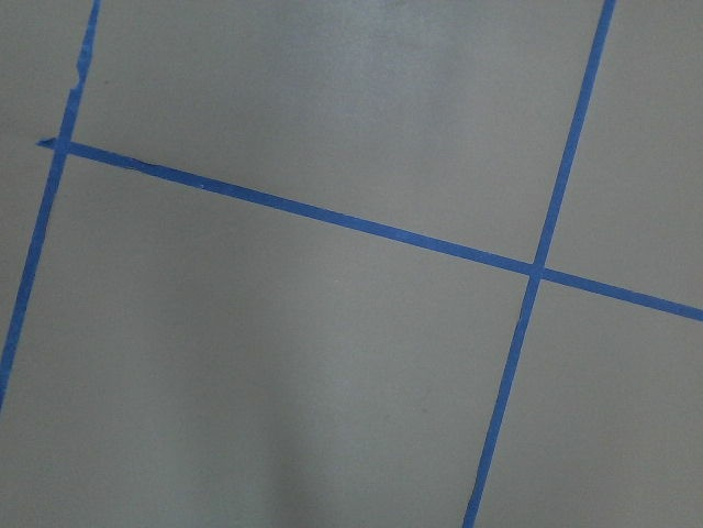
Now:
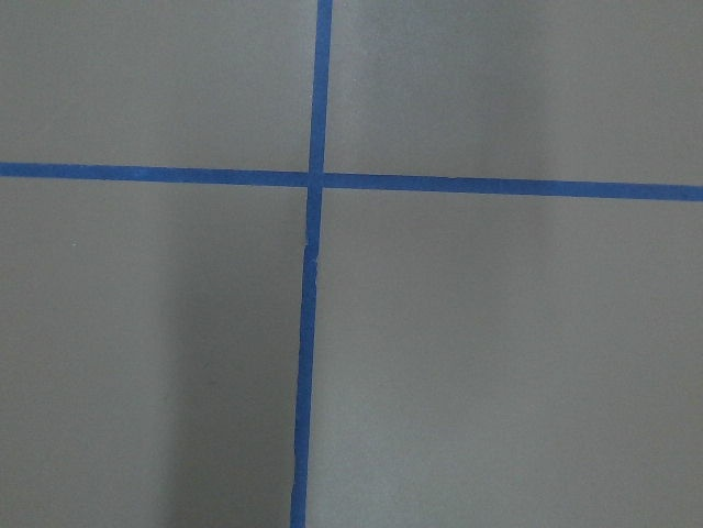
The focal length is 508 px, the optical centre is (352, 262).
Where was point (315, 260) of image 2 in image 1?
[522, 332]
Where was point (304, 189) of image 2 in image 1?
[526, 277]
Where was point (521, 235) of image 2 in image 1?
[670, 344]
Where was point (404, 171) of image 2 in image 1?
[601, 279]
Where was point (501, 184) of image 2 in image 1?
[665, 304]
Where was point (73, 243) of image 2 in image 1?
[334, 280]
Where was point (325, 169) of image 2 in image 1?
[546, 265]
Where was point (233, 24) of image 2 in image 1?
[500, 133]
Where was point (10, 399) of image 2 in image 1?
[256, 396]
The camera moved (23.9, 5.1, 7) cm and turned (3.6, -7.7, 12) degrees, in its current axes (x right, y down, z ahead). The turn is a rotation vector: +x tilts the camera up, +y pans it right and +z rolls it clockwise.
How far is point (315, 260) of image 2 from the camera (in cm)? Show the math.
In image 1: (522, 332)
Lens distortion: small
Without the rotation = (522, 332) rotated by (-3.6, 7.7, -12) degrees = (619, 323)
Shift in x = 619 − 315 = 304 px
Pixels from centre = 619 − 352 = 267 px
Depth = (focal length × move right − pixels from centre × move ahead) ÷ shift = (508 × 23.9 − 267 × 7) ÷ 304 = (12141.2 − 1869) ÷ 304 = 10272.2 ÷ 304 = 33.8 cm
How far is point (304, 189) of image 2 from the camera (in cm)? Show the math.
In image 1: (526, 277)
Lens distortion: small
Without the rotation = (526, 277) rotated by (-3.6, 7.7, -12) degrees = (609, 264)
Shift in x = 609 − 304 = 305 px
Pixels from centre = 609 − 352 = 257 px
Depth = (focal length × move right − pixels from centre × move ahead) ÷ shift = (508 × 23.9 − 257 × 7) ÷ 305 = (12141.2 − 1799) ÷ 305 = 10342.2 ÷ 305 = 33.9 cm
